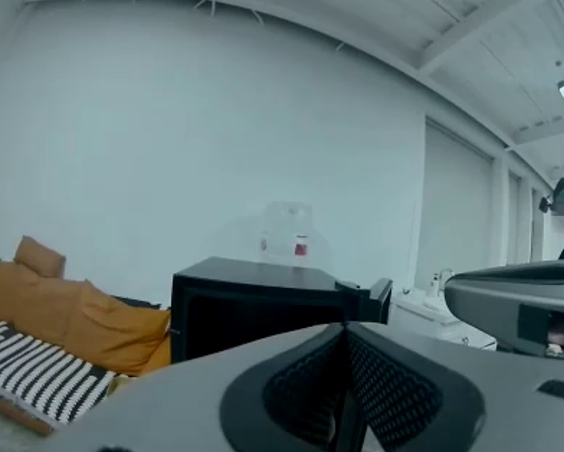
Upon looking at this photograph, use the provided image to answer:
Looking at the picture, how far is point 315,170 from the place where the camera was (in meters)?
1.350

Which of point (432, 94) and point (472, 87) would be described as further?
point (432, 94)

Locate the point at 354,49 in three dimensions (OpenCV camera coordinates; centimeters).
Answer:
(49.7, -140.7, 135.5)

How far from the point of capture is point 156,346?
3.062ft

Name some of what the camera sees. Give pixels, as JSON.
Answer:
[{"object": "black mini fridge", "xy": [243, 308]}, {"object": "clear plastic container", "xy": [287, 232]}]

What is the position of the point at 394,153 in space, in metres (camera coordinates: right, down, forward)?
(0.856, -0.576, 1.470)

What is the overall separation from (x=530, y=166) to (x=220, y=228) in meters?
3.612

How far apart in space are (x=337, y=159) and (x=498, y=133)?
1.921m

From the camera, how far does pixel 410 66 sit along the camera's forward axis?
1257 mm

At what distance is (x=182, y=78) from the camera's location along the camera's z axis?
123.8 cm

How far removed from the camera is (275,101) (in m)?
1.334

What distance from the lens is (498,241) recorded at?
64.62 inches

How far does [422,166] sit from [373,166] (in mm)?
514

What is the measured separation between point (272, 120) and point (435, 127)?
1.599 meters

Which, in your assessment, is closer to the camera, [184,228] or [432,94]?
[184,228]

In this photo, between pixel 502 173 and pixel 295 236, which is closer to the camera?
pixel 295 236

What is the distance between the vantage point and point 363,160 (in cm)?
141.4

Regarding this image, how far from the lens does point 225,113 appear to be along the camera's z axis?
4.181ft
